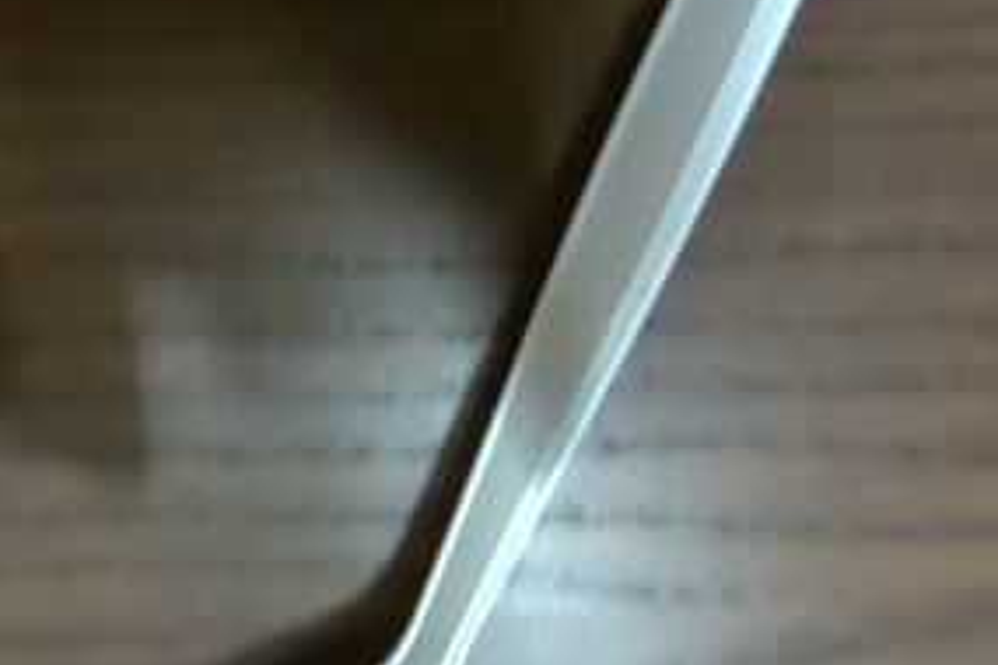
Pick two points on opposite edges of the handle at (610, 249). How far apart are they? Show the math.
Physical size ≈ 1.1 cm
Opposite edges: (567, 229), (666, 275)
Size in pixels = √((666 − 567)² + (275 − 229)²) = 109 px
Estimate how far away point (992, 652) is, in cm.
13.4
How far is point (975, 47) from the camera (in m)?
0.101
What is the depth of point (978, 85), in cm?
10.2
